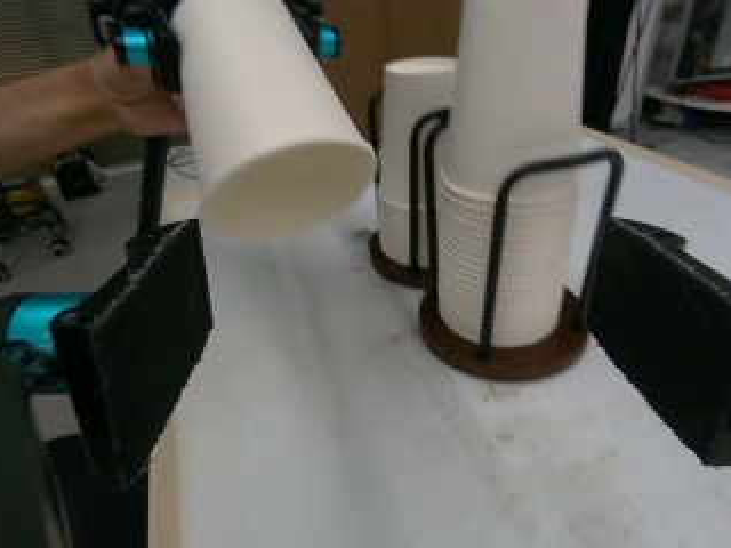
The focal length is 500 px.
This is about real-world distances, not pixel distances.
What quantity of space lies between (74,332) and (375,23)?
2.382 metres

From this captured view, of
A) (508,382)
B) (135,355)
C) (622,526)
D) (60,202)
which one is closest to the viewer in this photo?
(135,355)

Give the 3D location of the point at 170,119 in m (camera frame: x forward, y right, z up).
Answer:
(0.307, -0.122, 0.096)

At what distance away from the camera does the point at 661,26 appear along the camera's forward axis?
2.388 m

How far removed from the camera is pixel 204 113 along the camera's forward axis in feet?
0.577

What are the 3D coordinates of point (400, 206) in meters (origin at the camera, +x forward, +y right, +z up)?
(0.354, 0.025, 0.048)

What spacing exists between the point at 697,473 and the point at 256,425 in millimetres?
217

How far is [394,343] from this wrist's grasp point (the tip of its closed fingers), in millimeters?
213

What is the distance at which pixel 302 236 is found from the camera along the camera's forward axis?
459mm

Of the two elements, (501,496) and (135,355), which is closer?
(135,355)

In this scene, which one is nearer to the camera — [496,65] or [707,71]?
[496,65]

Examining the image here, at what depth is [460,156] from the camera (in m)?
0.252

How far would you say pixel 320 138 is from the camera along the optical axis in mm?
163

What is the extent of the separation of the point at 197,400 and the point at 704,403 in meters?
0.271

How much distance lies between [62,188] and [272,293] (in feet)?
8.280

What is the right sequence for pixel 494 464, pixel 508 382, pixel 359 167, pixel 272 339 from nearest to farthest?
pixel 359 167 → pixel 494 464 → pixel 508 382 → pixel 272 339

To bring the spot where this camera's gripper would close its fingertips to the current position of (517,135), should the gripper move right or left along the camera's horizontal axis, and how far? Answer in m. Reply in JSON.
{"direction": "right", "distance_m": 0.063}

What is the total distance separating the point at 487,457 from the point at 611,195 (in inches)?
5.68

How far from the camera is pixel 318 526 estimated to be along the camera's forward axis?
0.221m

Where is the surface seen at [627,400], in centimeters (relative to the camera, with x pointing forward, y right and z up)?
(26.8, 14.1, -6.8)

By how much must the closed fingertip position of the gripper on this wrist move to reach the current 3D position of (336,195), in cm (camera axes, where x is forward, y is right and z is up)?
(9.0, -1.9, 3.8)

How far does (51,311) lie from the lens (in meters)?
0.076

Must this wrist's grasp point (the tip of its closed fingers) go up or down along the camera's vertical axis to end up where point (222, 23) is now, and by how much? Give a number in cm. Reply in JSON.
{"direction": "up", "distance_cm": 10.0}

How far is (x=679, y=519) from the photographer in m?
0.212

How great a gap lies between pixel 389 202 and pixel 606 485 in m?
0.220

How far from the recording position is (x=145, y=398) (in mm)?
78

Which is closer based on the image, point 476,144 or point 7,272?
point 476,144
